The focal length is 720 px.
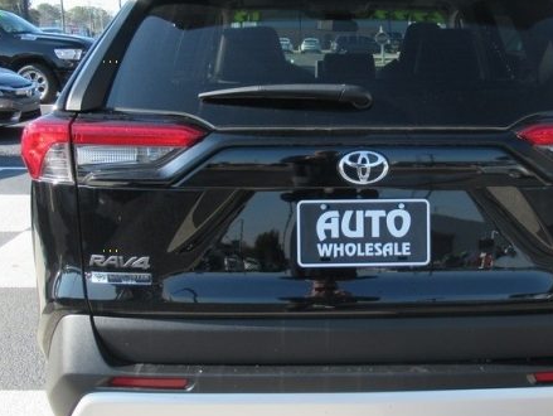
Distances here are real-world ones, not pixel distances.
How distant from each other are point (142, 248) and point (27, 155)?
44cm

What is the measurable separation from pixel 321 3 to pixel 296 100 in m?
0.47

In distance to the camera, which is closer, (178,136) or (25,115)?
(178,136)

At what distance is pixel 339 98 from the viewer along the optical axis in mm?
1951

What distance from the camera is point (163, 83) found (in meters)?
2.08

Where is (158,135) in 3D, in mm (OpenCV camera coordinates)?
(-314, -195, 1982)

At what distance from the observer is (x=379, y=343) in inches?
76.2

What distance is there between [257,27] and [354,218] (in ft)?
2.34

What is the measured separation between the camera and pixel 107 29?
88.8 inches

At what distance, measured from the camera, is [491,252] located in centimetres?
194

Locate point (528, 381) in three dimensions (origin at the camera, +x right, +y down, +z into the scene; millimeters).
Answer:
(677, 466, 1902)

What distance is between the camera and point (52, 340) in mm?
2111

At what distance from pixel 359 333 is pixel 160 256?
57cm

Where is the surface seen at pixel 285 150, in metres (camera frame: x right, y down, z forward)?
(0.02, -0.15, 1.93)

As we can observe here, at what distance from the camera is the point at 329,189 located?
192cm

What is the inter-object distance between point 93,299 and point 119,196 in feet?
0.96

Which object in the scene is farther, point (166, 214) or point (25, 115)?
point (25, 115)

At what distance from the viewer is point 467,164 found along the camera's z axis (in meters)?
1.91

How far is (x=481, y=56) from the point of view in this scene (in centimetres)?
212

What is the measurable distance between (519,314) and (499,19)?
36.9 inches

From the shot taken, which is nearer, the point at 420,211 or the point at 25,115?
the point at 420,211
